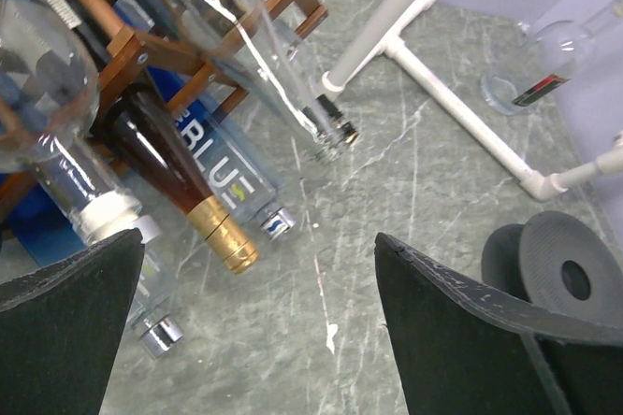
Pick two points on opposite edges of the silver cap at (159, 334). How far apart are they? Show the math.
True size ~ 3.0 cm
Edges: (146, 318), (170, 347)
Size in pixels = sqrt((170 - 146)**2 + (347 - 318)**2) = 38 px
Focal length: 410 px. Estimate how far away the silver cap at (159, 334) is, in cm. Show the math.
Depth = focal length * true size / size in pixels = 410 * 3.0 / 38 = 32.4 cm
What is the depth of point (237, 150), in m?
0.389
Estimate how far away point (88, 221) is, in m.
0.193
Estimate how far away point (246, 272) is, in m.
0.457
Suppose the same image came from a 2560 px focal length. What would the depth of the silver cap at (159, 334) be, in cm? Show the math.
Depth = focal length * true size / size in pixels = 2560 * 3.0 / 38 = 202.1 cm
